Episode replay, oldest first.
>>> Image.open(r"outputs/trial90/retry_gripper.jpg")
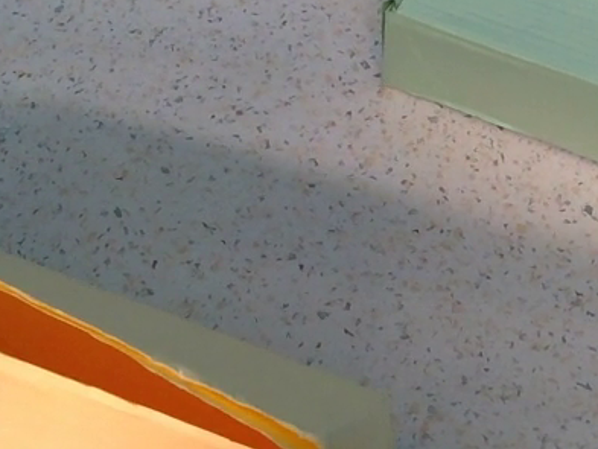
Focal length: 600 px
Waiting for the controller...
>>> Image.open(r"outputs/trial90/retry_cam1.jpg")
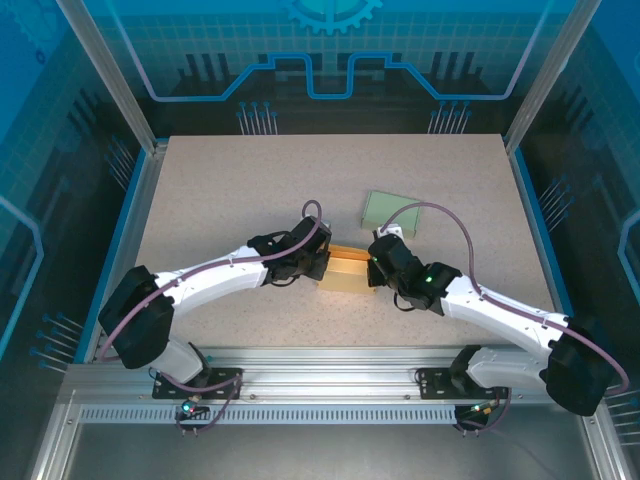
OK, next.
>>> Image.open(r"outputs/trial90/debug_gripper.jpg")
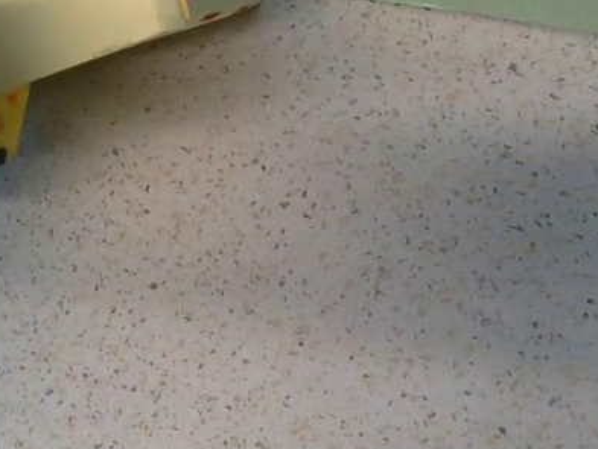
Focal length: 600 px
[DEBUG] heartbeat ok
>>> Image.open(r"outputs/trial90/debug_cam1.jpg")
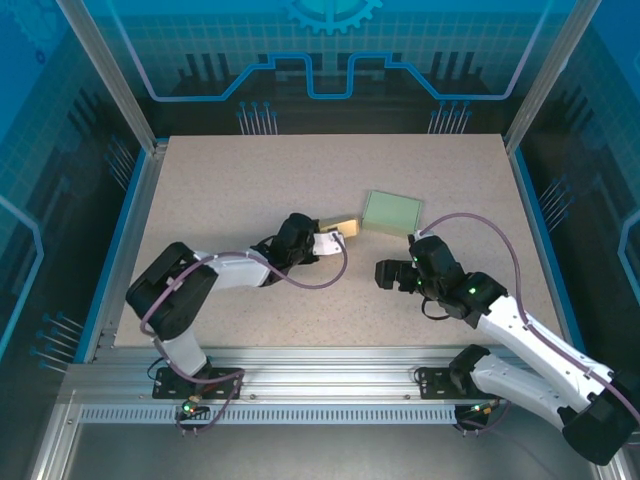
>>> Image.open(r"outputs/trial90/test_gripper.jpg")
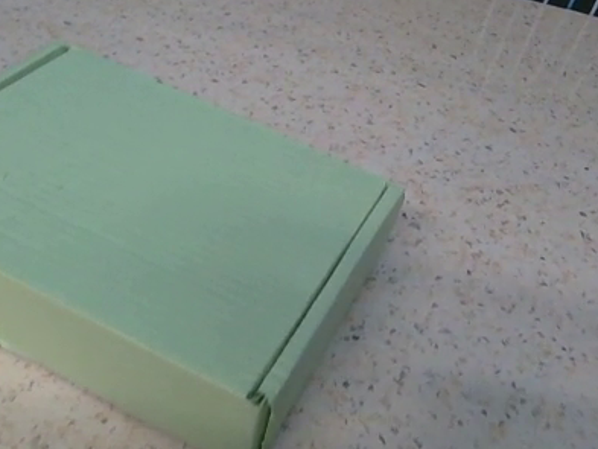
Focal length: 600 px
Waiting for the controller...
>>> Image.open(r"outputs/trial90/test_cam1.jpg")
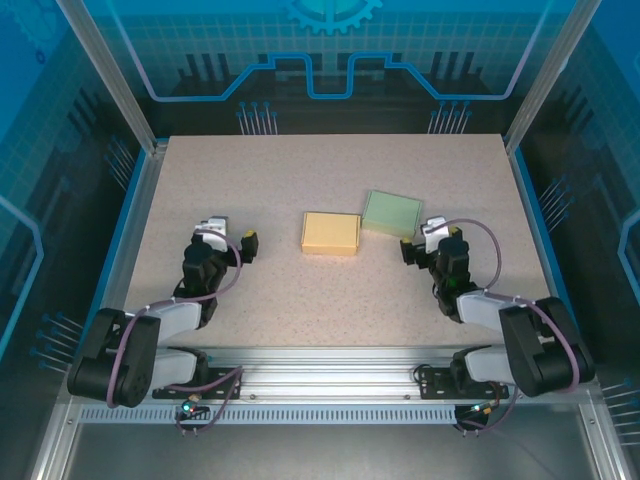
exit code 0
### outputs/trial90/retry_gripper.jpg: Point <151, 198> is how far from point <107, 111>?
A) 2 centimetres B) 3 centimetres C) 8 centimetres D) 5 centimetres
D

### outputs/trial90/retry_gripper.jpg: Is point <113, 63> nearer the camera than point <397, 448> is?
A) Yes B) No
B

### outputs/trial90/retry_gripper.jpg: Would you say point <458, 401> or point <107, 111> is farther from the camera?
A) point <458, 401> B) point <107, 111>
B

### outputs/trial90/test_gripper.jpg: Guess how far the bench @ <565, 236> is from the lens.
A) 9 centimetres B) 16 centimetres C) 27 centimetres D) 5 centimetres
C

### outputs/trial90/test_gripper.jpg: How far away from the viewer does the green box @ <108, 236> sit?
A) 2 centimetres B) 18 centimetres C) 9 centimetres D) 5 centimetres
B

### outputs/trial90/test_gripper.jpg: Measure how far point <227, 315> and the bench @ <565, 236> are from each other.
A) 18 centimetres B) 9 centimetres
A

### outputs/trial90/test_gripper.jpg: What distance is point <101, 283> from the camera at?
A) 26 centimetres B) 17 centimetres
B

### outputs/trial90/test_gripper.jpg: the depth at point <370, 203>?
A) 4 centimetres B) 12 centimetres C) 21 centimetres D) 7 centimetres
C

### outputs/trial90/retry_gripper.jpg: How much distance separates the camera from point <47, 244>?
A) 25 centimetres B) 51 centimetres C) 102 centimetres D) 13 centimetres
A

